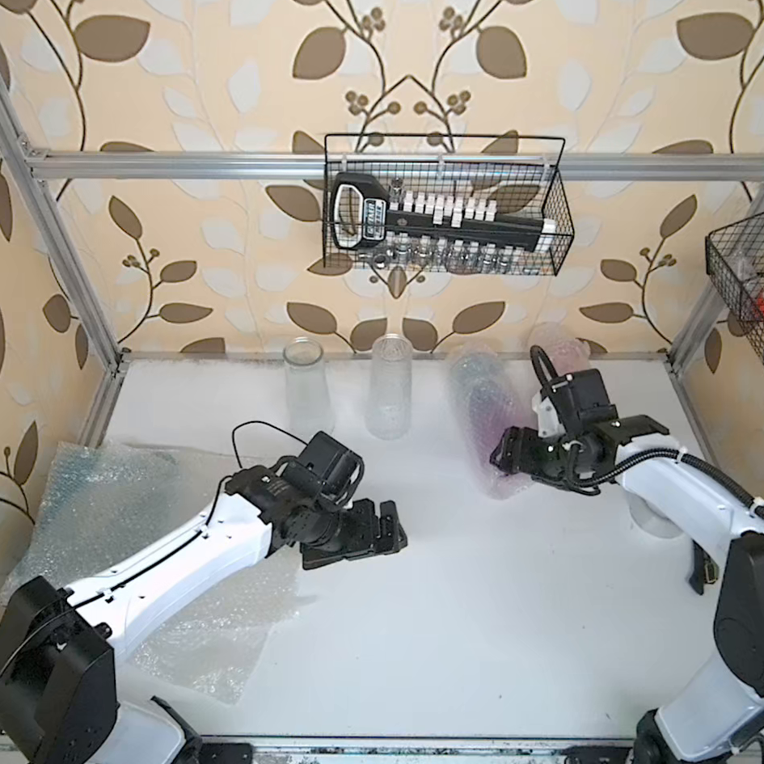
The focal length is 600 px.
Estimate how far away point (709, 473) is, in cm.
56.5
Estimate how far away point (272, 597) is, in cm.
89.6
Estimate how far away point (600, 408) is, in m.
0.731
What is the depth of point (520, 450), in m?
0.826
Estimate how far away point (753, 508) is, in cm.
50.7
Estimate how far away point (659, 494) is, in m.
0.595
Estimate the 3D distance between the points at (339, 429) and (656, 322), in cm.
67.7
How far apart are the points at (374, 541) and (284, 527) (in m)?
0.165
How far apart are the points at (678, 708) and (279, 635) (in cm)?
51.7
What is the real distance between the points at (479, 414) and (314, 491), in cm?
47.9
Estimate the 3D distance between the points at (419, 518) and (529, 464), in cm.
26.7
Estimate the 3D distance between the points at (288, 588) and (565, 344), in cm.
66.9
